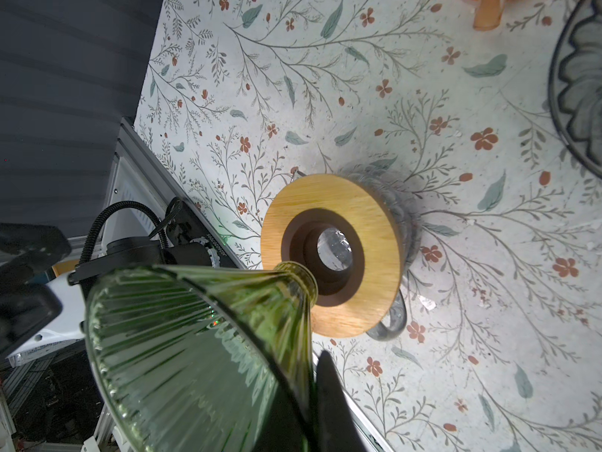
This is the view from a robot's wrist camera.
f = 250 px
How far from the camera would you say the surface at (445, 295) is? 22.3 cm.
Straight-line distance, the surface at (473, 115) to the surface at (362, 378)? 26.5 cm.
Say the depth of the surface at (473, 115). 19.4 cm.
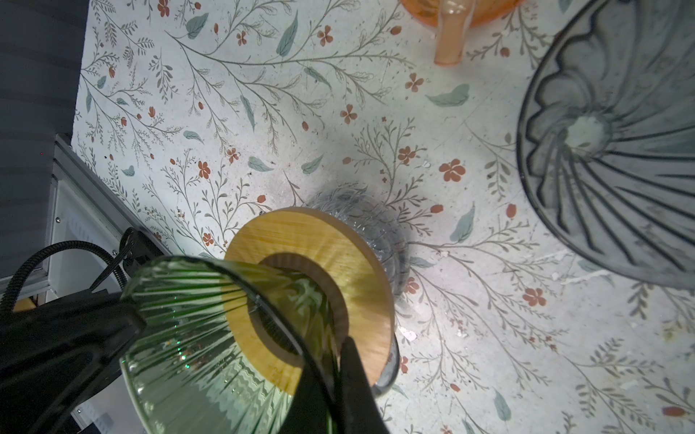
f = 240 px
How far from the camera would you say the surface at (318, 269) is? 11.5 cm.
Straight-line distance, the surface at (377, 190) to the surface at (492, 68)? 11.1 cm.
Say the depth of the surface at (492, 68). 16.5 cm.
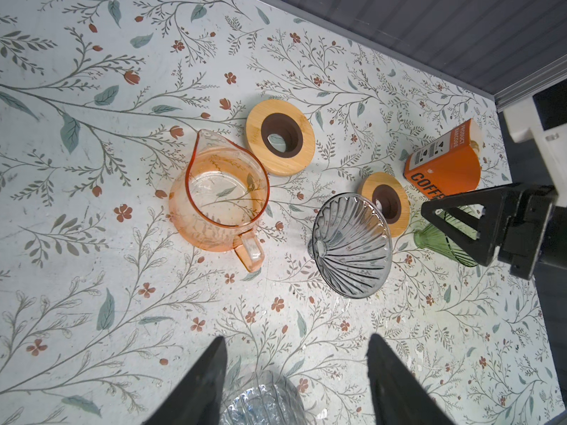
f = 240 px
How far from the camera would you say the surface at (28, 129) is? 24.6 cm.
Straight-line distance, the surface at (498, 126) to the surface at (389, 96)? 38.9 cm.
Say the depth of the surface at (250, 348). 28.0 cm.
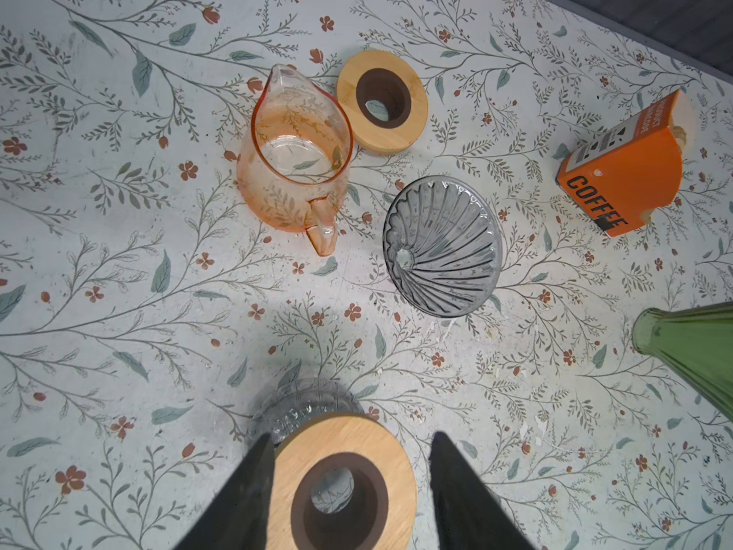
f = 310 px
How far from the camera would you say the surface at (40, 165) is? 24.0 cm.
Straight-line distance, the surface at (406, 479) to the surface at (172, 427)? 19.6 cm.
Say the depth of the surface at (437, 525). 8.8 cm.
